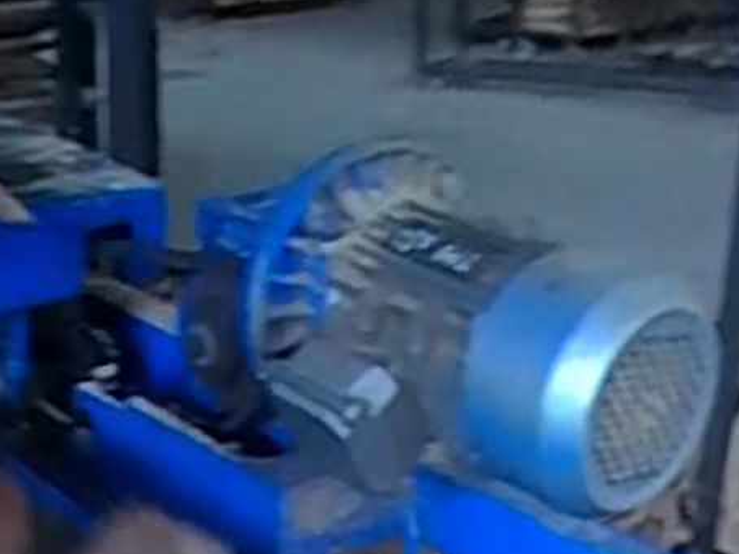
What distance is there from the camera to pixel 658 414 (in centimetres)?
71.9

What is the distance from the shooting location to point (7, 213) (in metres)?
0.926

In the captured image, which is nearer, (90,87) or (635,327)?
(635,327)

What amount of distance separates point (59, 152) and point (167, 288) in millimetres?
156

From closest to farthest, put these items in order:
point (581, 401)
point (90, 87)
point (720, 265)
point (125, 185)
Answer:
point (581, 401)
point (125, 185)
point (720, 265)
point (90, 87)

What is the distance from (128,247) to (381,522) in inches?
13.95

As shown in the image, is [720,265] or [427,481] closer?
[427,481]

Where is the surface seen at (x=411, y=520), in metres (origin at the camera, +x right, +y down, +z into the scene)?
(0.027, 0.160, 0.852)

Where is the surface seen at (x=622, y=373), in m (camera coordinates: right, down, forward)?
(0.135, 0.052, 0.689)

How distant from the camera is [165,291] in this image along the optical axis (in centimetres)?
116.0

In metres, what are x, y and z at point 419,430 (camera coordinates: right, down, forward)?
(0.031, 0.095, 0.799)

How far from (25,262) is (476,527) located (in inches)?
15.91

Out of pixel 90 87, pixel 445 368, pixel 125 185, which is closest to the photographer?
pixel 445 368

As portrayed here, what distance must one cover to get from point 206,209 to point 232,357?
12.0 cm

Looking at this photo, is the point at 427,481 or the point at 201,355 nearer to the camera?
the point at 427,481

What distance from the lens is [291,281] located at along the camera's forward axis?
2.798ft

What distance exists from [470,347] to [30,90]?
6.509 ft

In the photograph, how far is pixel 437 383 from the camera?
0.777 metres

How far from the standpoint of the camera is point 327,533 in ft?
2.946

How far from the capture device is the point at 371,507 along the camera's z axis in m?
0.886

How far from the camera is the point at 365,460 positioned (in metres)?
0.811

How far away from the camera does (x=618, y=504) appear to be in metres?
0.725

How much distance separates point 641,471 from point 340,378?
0.631 feet
